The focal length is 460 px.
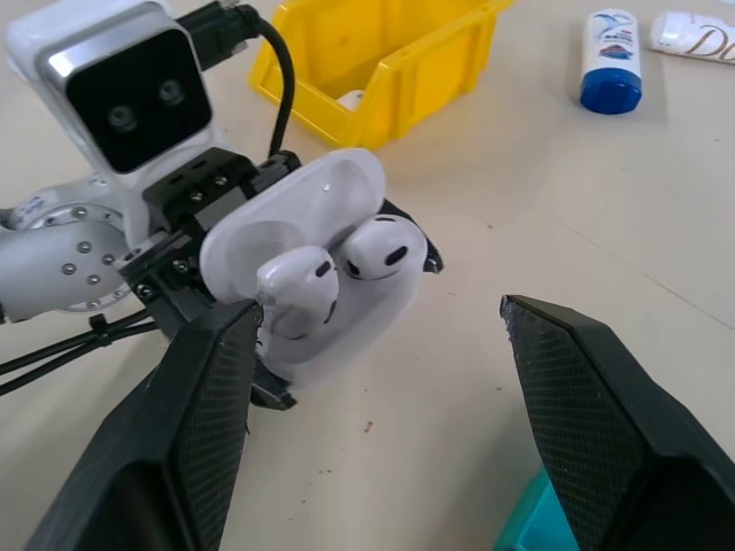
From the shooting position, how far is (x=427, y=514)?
0.219 meters

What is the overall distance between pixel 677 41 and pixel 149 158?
0.503 meters

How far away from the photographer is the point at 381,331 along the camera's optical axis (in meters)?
0.131

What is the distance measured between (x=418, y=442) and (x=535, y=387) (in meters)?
0.163

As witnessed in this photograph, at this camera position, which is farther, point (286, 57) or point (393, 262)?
point (286, 57)

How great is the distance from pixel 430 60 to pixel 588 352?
1.002 ft

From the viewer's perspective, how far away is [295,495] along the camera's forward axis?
0.224 m

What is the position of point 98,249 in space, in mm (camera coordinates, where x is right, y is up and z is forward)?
(-120, 11, 205)

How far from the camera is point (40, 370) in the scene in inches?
9.61

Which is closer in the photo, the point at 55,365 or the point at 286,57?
the point at 286,57

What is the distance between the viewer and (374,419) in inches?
9.63

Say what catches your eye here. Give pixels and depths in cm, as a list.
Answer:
- case [334,258]: 12.2 cm

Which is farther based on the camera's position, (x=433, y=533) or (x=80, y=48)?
(x=433, y=533)

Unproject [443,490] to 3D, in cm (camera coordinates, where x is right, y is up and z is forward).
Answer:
(4.1, -10.8, 22.5)

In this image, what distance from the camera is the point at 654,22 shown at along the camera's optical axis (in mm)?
453

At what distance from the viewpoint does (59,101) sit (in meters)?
0.128

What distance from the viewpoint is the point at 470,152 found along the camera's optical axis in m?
0.363

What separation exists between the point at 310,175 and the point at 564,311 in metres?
0.068
